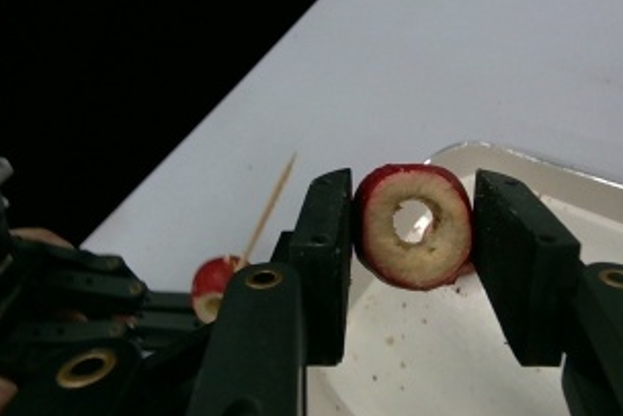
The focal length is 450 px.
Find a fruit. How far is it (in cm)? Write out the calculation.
Position in the image: (419, 265)
Endpoints: (413, 164), (413, 287)
Size in the image = 287 - 164 = 123 px
Actual size ≈ 2.2 cm
Distance from the camera = focal length · actual size / size in the image = 450 · 2.2 / 123 = 8.0 cm
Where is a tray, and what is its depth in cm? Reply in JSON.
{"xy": [431, 369], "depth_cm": 18.6}
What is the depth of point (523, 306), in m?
0.073
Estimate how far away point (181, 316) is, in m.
0.219
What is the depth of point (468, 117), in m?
0.269
